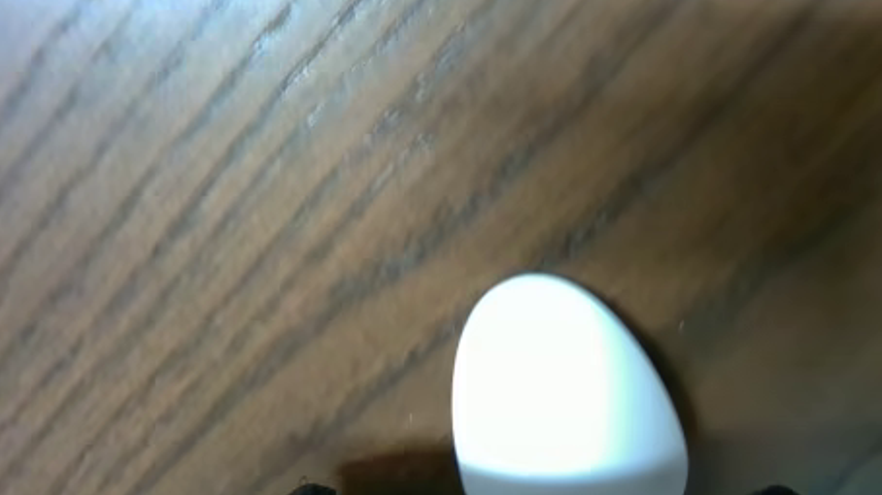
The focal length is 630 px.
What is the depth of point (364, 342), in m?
0.09
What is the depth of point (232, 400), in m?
0.09
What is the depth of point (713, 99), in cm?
8.3
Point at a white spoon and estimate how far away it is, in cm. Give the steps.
Position in the image: (570, 435)
Edges: (459, 460), (686, 460)
Apparent size = 686 − 459 = 227 px
Real size ≈ 3.5 cm
Depth = focal length × real size / apparent size = 630 × 3.5 / 227 = 9.7 cm
